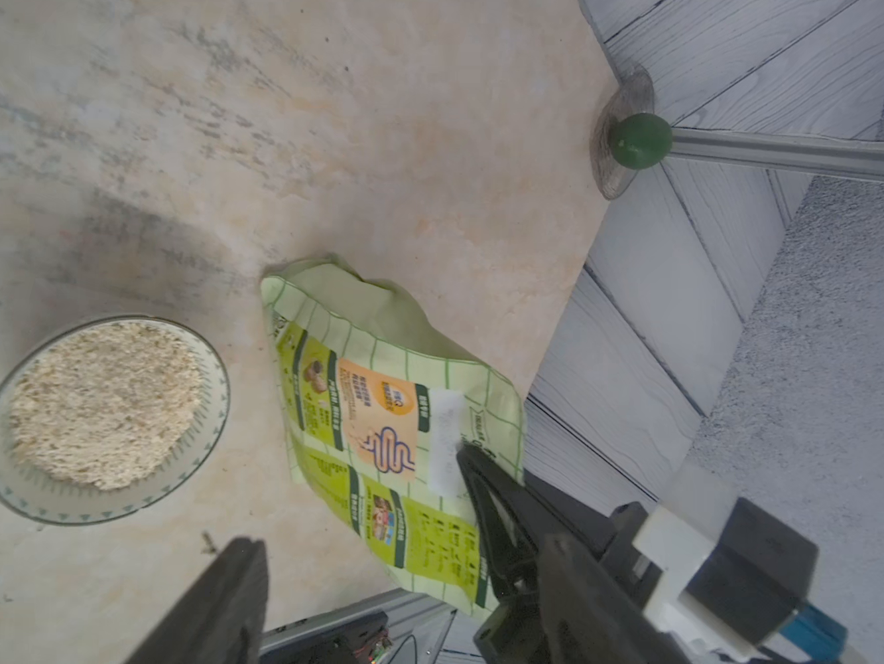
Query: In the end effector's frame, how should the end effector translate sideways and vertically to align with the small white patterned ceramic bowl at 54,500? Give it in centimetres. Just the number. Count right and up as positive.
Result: -17.8, -11.2
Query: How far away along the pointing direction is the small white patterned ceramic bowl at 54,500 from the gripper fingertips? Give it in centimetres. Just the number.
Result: 10.3
